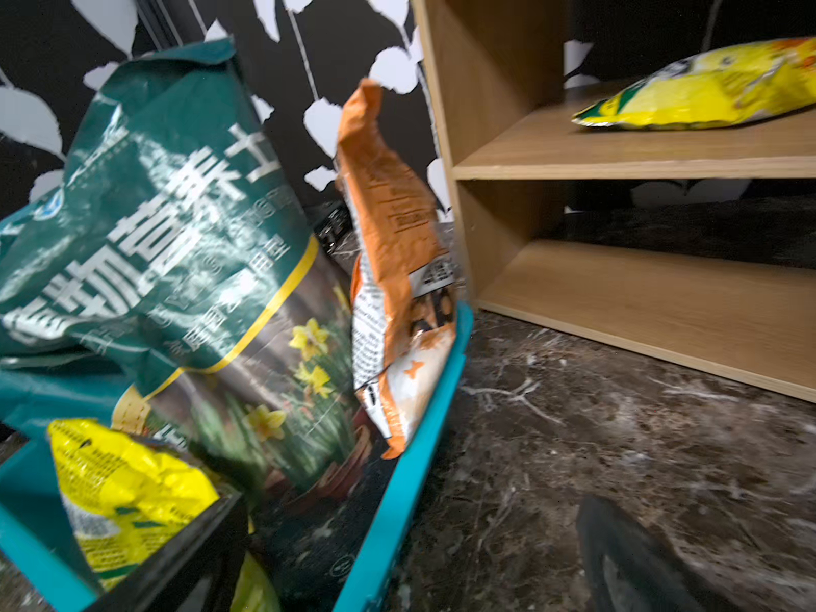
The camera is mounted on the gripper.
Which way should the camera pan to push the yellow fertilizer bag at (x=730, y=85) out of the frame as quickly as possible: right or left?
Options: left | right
left

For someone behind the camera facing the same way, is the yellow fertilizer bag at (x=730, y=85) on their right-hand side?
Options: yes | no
yes

